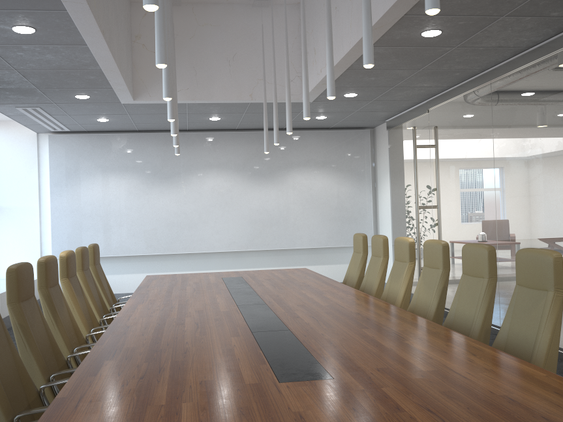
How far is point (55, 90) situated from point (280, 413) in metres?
6.83

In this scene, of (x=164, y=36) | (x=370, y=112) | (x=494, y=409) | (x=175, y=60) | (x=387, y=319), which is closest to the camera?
(x=494, y=409)

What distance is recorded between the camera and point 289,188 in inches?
477

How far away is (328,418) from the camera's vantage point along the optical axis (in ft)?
7.32

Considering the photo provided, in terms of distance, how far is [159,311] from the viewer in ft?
16.2

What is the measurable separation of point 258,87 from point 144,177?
12.4 ft

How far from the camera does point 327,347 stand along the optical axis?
340cm

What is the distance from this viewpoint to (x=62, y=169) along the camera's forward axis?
11.4 metres

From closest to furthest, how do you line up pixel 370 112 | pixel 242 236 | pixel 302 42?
pixel 302 42, pixel 370 112, pixel 242 236

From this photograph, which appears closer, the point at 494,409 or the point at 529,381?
the point at 494,409

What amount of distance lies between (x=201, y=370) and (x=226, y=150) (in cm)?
920

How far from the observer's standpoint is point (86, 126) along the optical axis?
1098 centimetres

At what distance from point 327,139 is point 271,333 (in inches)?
345

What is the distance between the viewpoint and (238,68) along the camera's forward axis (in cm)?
897

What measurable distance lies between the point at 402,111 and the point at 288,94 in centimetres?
445

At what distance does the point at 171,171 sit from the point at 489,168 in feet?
20.9

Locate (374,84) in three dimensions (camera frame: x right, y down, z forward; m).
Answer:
(1.33, -1.81, 8.29)

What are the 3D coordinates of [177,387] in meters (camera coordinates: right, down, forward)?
(-0.48, 0.82, 2.69)

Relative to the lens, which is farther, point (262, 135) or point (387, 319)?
point (262, 135)

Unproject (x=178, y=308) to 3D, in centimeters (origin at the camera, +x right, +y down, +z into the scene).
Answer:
(-90, 85, 504)

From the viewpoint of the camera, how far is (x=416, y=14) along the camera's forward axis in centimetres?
540

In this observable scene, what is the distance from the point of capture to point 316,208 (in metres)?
12.2

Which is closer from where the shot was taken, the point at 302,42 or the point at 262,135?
the point at 302,42
